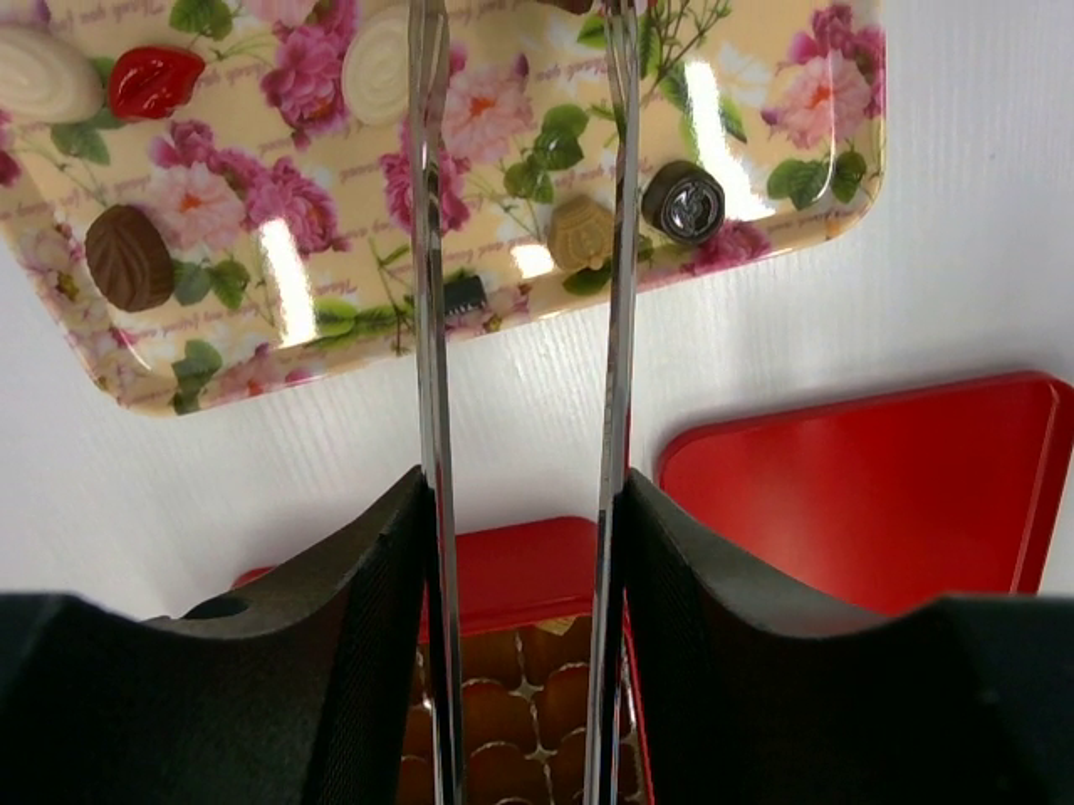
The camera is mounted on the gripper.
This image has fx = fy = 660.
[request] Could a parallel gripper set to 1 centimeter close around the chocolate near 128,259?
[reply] No.
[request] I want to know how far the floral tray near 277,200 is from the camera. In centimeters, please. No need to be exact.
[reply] ~23 centimeters.
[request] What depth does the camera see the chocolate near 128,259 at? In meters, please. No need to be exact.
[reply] ~0.22 meters.
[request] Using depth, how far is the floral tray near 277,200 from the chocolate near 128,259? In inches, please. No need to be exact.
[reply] ~2 inches.
